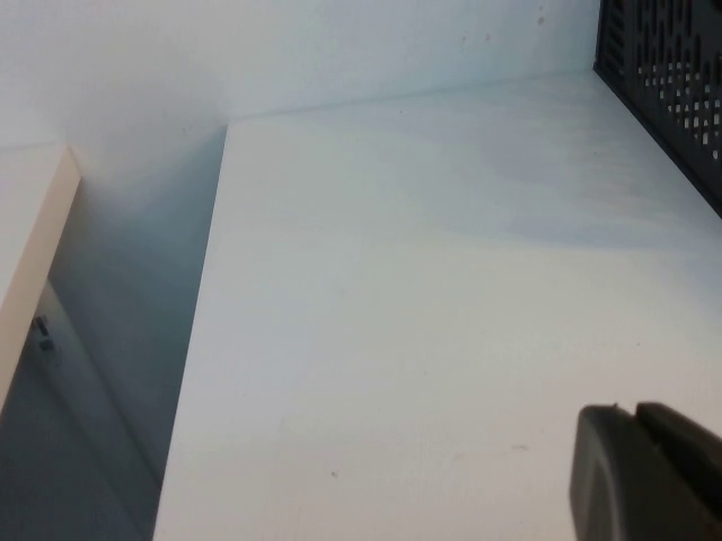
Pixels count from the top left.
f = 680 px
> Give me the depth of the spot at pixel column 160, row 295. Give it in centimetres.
About 73.9 centimetres.
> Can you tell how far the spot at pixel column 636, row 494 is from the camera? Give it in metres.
About 0.081 metres.
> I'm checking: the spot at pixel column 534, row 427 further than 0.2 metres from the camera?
Yes.
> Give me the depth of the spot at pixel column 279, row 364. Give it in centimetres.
About 36.5 centimetres.
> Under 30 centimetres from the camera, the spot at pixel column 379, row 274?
No.
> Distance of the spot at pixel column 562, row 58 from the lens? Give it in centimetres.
About 60.4 centimetres.
